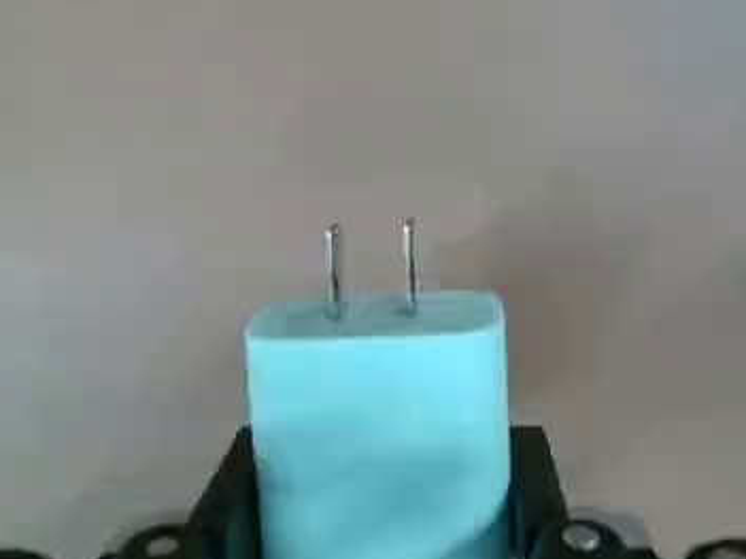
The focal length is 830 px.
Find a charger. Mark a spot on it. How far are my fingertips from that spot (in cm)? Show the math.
Where the fingertips would meet: pixel (397, 457), depth ≈ 15.6 cm
Charger: pixel (381, 411), depth ≈ 12.5 cm
Forward = object depth - fingertip depth = 12.5 - 15.6 = -3.1 cm
Right of the fingertips ≈ -0.1 cm
Down from the fingertips ≈ -1.8 cm
Straight-line distance = √(forward² + right² + down²) = √((-3.1)² + (-0.1)² + (-1.8)²) = 3.6 cm
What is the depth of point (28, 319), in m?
0.208
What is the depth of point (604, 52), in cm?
19.7
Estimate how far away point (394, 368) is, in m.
0.125
